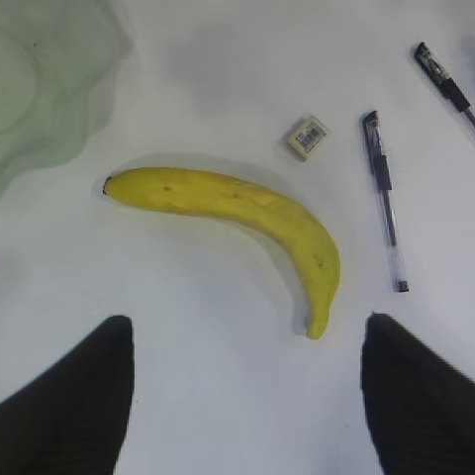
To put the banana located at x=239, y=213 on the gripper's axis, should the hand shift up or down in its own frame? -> down
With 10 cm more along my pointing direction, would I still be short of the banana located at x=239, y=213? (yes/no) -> yes
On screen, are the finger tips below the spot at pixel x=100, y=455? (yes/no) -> no
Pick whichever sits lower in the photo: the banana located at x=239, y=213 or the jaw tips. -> the jaw tips
